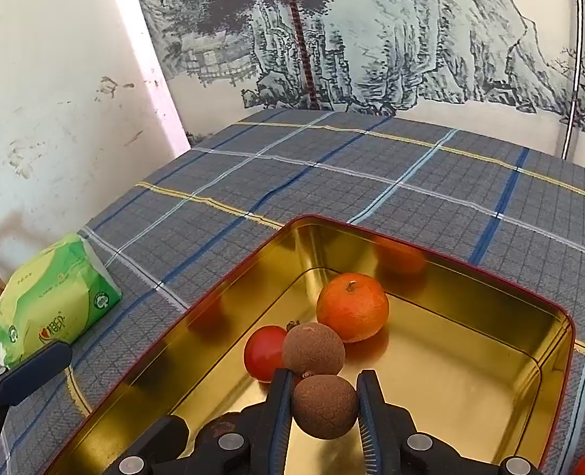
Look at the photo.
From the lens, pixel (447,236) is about 24.2 cm away.
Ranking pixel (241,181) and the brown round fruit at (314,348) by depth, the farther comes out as pixel (241,181).
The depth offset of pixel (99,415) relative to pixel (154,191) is -30.3 cm.
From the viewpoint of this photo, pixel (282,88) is 67.9 cm away.
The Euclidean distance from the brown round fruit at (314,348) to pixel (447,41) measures 53.6 cm.
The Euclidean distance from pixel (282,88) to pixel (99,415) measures 69.3 cm.
